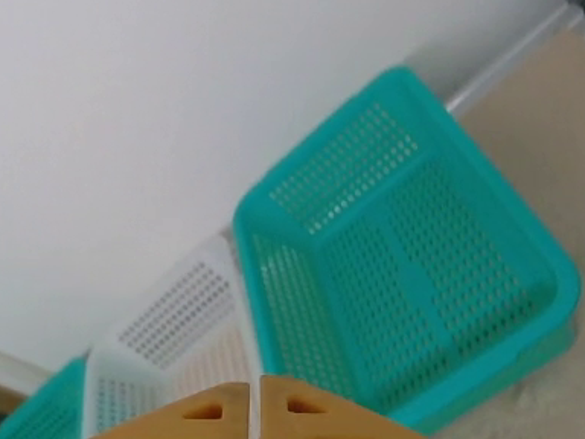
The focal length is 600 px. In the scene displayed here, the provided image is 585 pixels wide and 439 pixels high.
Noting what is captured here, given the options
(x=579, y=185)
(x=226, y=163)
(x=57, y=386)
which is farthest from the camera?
(x=57, y=386)

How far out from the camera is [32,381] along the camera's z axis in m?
0.94

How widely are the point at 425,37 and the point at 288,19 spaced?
173mm

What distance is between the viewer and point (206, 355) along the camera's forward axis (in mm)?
772

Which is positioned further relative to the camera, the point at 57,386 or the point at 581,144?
the point at 57,386

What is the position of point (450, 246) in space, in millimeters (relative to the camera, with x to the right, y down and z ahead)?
(155, 26, 608)

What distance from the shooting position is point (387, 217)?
68.4 centimetres

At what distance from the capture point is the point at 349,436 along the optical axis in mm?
75

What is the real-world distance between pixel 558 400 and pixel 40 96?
576 millimetres

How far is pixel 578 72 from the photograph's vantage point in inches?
24.12

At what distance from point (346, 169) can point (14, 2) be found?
15.56 inches

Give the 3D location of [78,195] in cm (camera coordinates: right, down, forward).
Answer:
(-26.7, -3.0, 73.3)

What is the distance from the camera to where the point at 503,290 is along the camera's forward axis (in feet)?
1.79

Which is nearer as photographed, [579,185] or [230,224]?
[579,185]

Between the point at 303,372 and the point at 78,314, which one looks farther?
the point at 78,314

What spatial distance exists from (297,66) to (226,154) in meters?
0.14

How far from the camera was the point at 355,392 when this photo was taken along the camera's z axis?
1.936ft

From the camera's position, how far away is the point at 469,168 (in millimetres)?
509

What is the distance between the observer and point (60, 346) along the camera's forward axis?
2.978ft

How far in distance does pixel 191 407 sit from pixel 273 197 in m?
0.62

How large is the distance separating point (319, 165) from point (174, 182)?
191 mm

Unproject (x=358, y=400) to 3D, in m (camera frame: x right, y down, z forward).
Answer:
(0.062, 0.171, 0.582)

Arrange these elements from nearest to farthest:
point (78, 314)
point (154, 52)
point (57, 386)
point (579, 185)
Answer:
1. point (579, 185)
2. point (154, 52)
3. point (57, 386)
4. point (78, 314)
